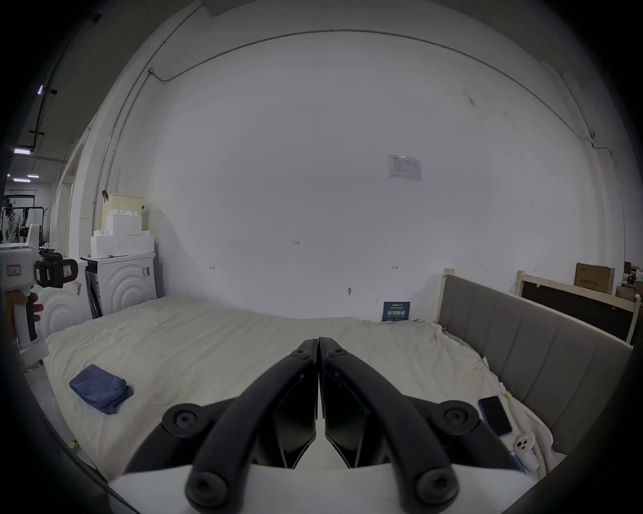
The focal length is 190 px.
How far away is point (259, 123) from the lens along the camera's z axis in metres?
1.122

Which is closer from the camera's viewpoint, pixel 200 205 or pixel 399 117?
pixel 399 117

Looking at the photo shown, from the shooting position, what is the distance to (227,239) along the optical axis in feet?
3.982

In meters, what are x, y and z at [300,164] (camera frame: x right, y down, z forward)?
(-0.136, -0.595, 1.119)

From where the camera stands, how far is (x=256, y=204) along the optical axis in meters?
1.171

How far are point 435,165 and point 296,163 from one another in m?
0.922

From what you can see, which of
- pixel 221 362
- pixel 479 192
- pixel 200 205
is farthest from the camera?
pixel 200 205

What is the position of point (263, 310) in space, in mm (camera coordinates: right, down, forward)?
(-393, 359, 1216)

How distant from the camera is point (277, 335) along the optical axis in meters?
0.875

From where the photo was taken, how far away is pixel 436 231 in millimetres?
1061

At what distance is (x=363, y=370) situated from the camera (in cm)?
7.0

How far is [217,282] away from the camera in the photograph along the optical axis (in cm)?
124.8

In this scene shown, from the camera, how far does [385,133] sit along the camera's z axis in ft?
3.412

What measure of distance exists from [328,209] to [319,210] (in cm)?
5.3

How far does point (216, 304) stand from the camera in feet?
4.134

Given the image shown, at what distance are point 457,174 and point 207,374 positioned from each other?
1.721 meters

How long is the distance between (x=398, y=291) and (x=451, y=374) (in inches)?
25.79

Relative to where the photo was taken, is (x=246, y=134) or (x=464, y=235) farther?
(x=246, y=134)

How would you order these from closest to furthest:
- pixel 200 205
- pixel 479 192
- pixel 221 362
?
pixel 221 362 → pixel 479 192 → pixel 200 205

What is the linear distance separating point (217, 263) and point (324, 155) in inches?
40.89

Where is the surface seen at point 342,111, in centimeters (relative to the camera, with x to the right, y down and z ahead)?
(14.1, -100.0, 105.4)

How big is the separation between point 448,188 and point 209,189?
1.686m

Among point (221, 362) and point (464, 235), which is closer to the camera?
point (221, 362)
